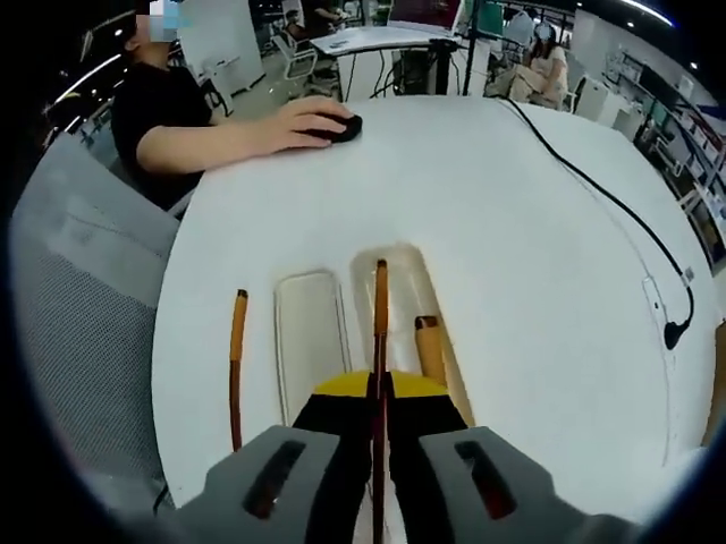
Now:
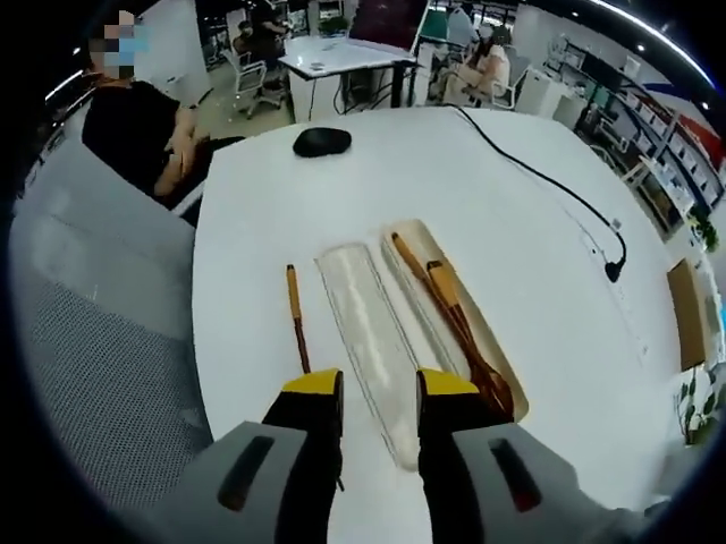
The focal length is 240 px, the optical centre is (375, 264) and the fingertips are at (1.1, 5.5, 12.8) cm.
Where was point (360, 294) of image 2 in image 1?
[314, 342]
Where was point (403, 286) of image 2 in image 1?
[367, 336]
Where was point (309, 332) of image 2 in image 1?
[244, 379]
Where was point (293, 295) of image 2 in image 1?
[236, 331]
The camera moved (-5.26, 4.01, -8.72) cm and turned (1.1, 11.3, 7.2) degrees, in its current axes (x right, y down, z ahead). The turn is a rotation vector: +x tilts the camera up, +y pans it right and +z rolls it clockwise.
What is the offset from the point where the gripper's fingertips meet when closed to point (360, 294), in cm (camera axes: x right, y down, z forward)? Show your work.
Same point in image 1: (314, 342)
Lens distortion: small
Corrected for the turn = (314, 342) rotated by (-1.1, -11.3, -7.2) degrees = (271, 364)
Disparity in x = 271 - 360 = -89 px
Pixels from centre = 271 - 375 = -104 px
Depth = (focal length * move right - pixels from centre * move ahead) / disparity = (240 * (-5.26) - (-104) * (-8.72)) / (-89) = (-1262.4 - 906.88) / (-89) = -2169.28 / (-89) = 24.4 cm
Right of the camera = (x - centre x) * depth / focal length = (360 - 375) * 24.4 / 240 = -1.5 cm
Down from the camera = (y - centre y) * depth / focal length = (294 - 264) * 24.4 / 240 = 3.0 cm
Offset = (right, down, depth) - fingertips = (-1.5, 3.0, 24.4) - (1.1, 5.5, 12.8) = (-2.6, -2.5, 11.6) cm
Would the fingertips close on that exact spot? no
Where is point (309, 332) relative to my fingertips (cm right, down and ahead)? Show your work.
Same point in image 1: (244, 379)
Lens distortion: too large to triangulate
Depth by eye ≈ 21.6 cm
Right of the camera ≈ -6.3 cm
Down from the camera ≈ 6.6 cm
Offset = (right, down, depth) - fingertips = (-6.3, 6.6, 21.6) - (1.1, 5.5, 12.8) = (-7.4, 1.1, 8.8) cm
Would the fingertips close on that exact spot? no
